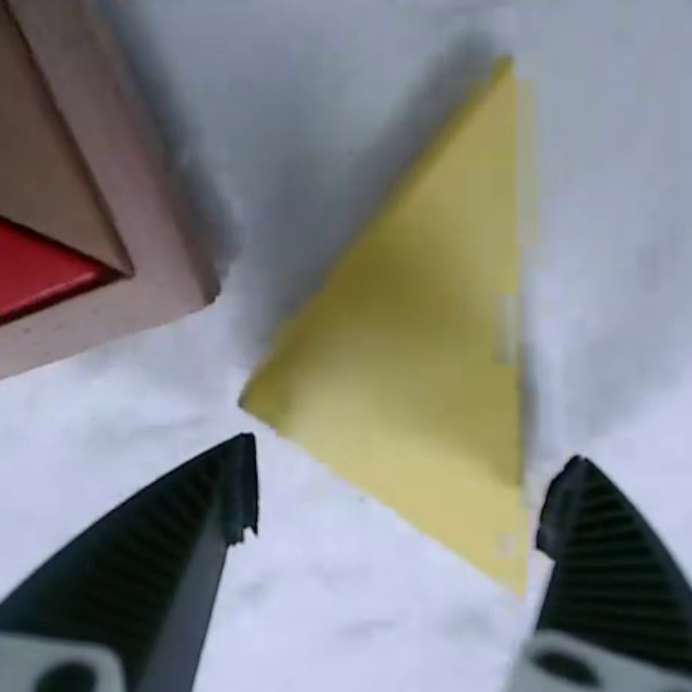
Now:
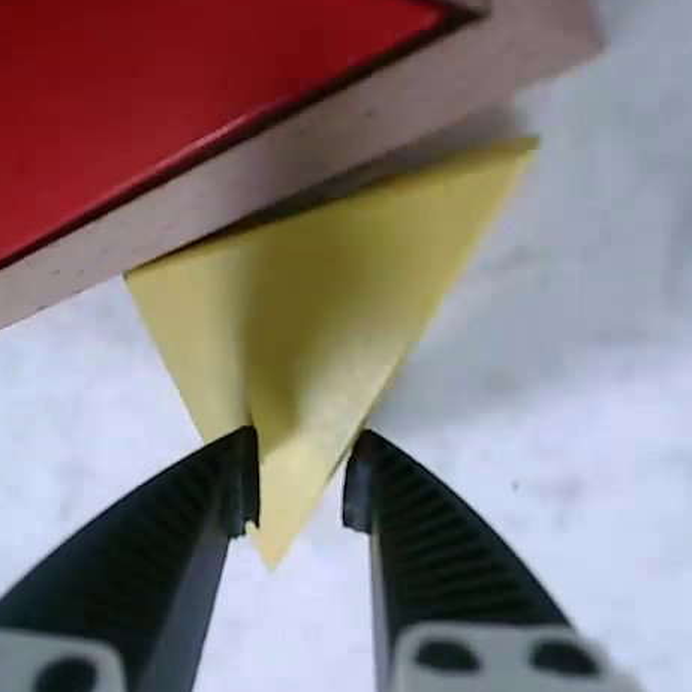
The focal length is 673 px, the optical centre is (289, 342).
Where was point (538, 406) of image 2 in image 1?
hidden
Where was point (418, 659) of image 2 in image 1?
on the gripper
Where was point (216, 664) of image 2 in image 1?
out of view
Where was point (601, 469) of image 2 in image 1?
[275, 545]
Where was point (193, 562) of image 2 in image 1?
on the gripper
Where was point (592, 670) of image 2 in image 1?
on the gripper
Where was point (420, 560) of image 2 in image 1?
on the gripper
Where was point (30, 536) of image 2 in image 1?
out of view
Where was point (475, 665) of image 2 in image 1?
on the gripper
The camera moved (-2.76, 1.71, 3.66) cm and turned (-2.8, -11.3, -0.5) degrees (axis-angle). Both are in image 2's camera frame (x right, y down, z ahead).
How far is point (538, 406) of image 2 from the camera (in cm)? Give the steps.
Match in image 1: hidden, so can't triangulate
Depth ~ 11.6 cm
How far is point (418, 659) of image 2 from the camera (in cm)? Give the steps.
Match in image 1: it moves with the camera, so can't triangulate
Depth ~ 7.2 cm
